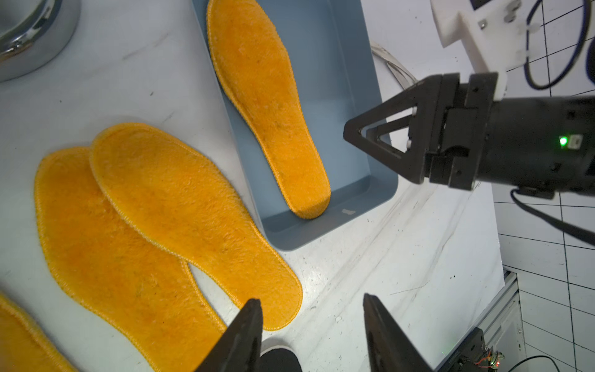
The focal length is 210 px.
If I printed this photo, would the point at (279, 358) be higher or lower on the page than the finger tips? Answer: Lower.
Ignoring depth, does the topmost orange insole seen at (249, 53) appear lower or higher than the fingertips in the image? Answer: Higher.
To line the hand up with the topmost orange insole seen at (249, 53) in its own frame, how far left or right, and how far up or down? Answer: 2.2 in left, then 4.1 in up.
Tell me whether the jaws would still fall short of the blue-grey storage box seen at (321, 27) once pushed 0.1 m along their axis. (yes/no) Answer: Yes.
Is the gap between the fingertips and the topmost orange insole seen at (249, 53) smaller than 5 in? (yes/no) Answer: No.
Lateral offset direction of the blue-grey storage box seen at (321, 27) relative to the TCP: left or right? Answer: Right.
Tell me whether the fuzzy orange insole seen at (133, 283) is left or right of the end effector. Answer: Left.
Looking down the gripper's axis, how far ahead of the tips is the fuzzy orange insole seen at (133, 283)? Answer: 2.3 in.
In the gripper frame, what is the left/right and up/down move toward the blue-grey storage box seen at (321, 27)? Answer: 0.8 in right, then 5.4 in up.
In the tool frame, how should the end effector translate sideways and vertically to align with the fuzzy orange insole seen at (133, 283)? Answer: 5.6 in left, then 2.3 in down.
